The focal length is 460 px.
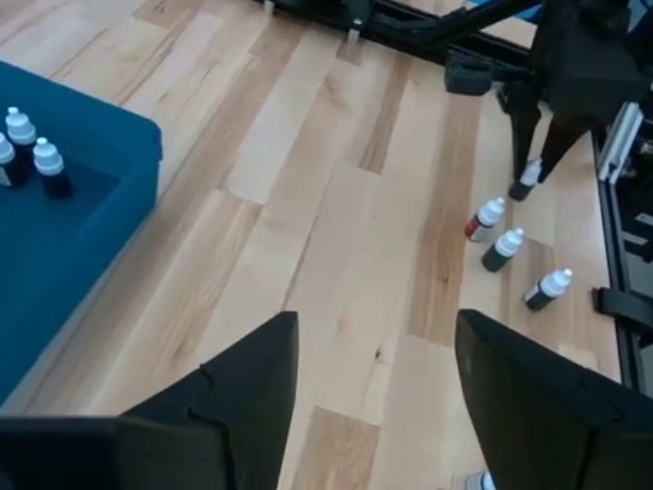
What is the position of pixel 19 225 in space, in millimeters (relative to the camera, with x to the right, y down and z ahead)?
(-223, -14, 340)

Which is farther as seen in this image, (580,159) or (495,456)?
(580,159)

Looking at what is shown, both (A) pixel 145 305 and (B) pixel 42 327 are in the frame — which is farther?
(A) pixel 145 305

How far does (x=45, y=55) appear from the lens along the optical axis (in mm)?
446

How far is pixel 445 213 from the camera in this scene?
42.8cm

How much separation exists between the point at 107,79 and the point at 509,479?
47.9 cm

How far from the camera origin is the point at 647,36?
31.3cm

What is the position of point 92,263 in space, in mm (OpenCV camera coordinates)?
(-154, 12, 308)

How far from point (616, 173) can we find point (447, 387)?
34.5 cm

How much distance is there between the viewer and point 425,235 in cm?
40.9

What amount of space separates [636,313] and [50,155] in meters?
0.484

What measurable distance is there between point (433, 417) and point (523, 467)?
10.27 inches

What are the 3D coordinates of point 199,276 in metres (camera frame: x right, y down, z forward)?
(-0.094, 0.023, 0.344)

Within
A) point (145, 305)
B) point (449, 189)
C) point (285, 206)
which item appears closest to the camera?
point (145, 305)

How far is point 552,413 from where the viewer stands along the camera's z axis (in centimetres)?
6.4

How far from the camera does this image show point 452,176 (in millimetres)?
460

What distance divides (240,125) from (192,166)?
0.230 ft

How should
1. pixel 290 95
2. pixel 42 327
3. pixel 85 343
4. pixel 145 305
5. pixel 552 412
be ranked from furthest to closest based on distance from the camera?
pixel 290 95
pixel 145 305
pixel 85 343
pixel 42 327
pixel 552 412

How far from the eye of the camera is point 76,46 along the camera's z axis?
0.461 meters

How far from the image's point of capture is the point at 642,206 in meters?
0.636

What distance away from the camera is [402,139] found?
477 millimetres

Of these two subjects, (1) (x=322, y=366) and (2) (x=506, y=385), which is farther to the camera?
(1) (x=322, y=366)

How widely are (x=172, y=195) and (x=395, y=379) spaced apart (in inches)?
8.98
